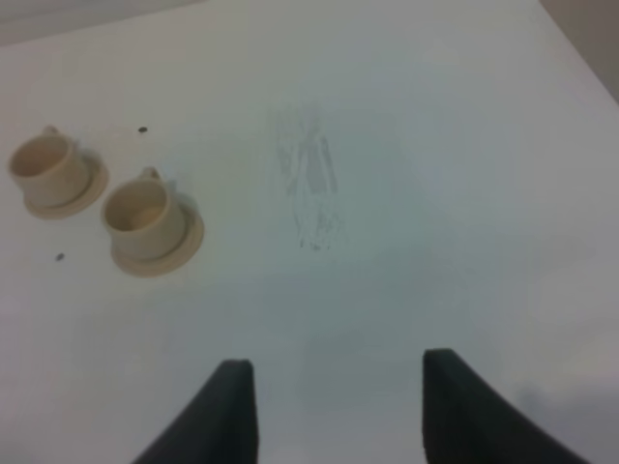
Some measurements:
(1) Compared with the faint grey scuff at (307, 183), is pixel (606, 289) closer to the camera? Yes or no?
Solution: Yes.
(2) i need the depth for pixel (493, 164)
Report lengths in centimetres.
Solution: About 49.5 centimetres.
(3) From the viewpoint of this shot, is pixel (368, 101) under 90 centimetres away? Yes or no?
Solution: Yes.
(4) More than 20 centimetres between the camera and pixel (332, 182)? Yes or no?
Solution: Yes.
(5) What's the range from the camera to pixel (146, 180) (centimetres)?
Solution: About 46.8 centimetres.
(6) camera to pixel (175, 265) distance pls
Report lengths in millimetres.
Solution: About 471 millimetres.
